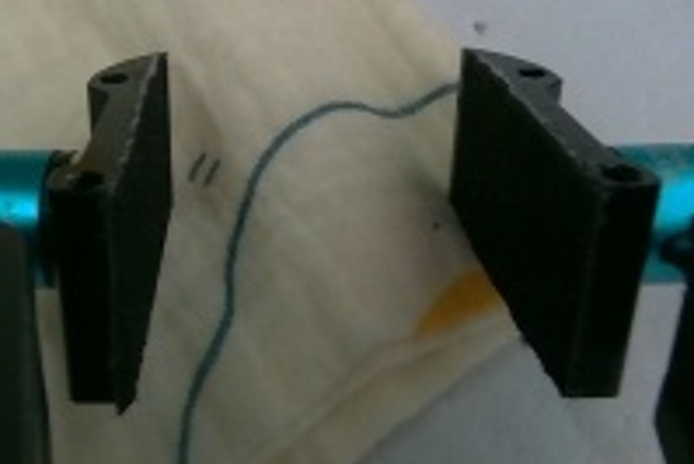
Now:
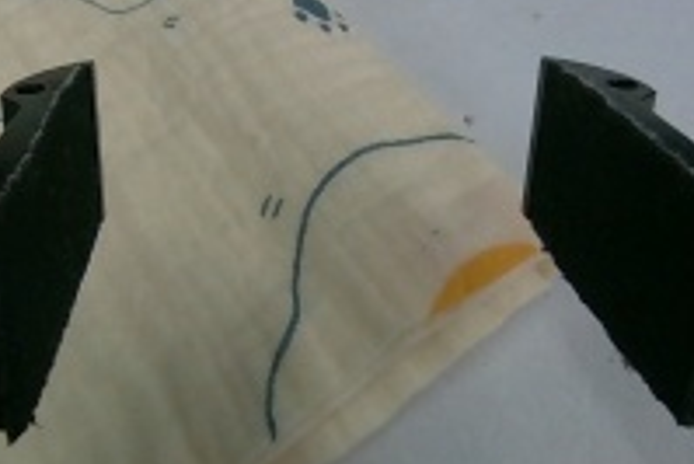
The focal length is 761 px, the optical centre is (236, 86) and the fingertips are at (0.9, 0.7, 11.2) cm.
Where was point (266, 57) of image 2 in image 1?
out of view
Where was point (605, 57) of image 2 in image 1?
out of view
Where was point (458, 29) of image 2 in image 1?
out of view
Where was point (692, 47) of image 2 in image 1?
out of view
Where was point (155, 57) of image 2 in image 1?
out of view
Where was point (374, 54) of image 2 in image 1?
out of view
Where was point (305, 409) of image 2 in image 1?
[235, 455]
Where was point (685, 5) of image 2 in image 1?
out of view
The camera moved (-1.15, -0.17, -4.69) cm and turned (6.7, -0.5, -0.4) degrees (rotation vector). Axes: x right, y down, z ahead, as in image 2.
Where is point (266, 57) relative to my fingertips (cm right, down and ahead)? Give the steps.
Match in image 1: out of view, so can't triangulate
Depth by eye ≈ 17.7 cm
Right of the camera = (x − centre x) × depth / focal length = (266 − 236) × 17.7 / 761 = 0.7 cm
Down from the camera = (y − centre y) × depth / focal length = (57 − 86) × 17.7 / 761 = -0.7 cm
From the fingertips = (right, down, depth) − fingertips = (0.7, -0.7, 17.7) − (0.9, 0.7, 11.2) = (-0.2, -1.4, 6.5) cm
Would the fingertips close on that exact spot? no
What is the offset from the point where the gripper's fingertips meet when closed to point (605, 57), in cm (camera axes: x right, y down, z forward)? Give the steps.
Match in image 1: out of view, so can't triangulate
Depth by eye ≈ 17.3 cm
Right of the camera = (x − centre x) × depth / focal length = (605 − 236) × 17.3 / 761 = 8.4 cm
Down from the camera = (y − centre y) × depth / focal length = (57 − 86) × 17.3 / 761 = -0.7 cm
From the fingertips = (right, down, depth) − fingertips = (8.4, -0.7, 17.3) − (0.9, 0.7, 11.2) = (7.5, -1.4, 6.1) cm
Would the fingertips close on that exact spot? no
